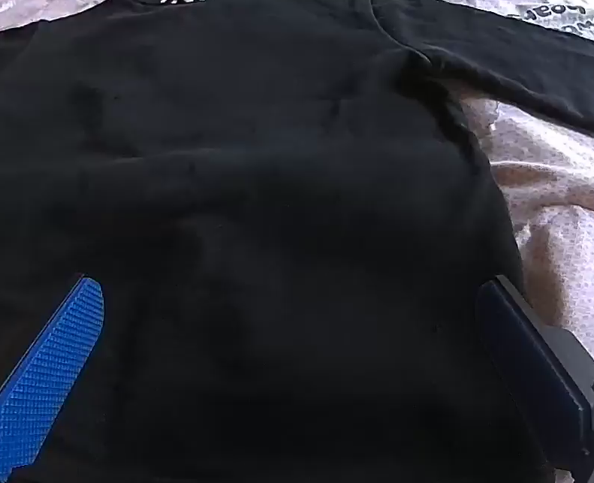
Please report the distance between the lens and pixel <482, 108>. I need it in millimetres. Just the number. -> 285
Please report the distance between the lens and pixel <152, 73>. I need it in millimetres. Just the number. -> 338
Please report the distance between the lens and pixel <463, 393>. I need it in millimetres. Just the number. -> 198
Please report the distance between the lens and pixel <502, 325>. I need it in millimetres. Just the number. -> 100
